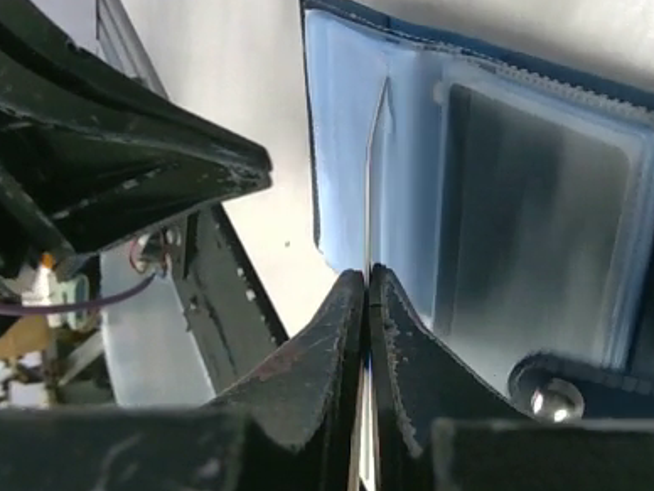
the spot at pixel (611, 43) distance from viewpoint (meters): 0.135
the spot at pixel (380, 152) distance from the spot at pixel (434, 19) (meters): 0.043
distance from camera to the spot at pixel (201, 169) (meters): 0.248
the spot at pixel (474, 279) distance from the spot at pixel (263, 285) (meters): 0.202
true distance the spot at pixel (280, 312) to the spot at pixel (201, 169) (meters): 0.119
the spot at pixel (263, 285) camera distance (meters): 0.366
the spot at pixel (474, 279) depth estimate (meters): 0.179
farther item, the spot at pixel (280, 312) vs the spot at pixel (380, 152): spot at pixel (280, 312)
